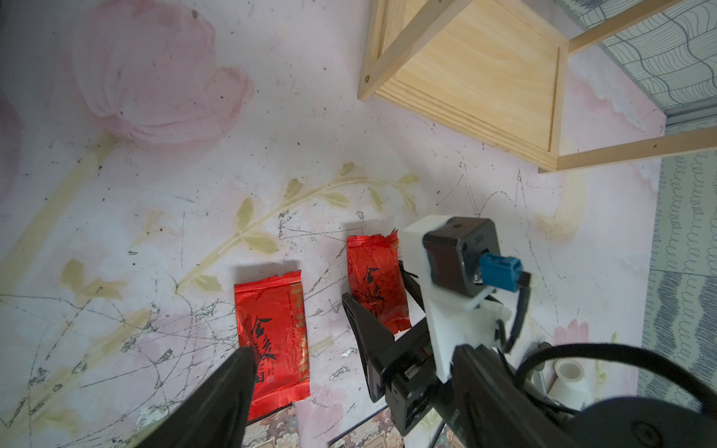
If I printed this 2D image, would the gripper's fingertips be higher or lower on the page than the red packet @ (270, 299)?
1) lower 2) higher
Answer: 1)
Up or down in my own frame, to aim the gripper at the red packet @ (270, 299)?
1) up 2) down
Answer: 2)
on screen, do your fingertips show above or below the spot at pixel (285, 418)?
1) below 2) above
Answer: 2)
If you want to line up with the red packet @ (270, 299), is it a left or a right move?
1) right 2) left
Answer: 2)
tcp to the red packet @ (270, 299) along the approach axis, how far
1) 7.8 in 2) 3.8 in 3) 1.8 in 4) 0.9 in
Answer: 2)
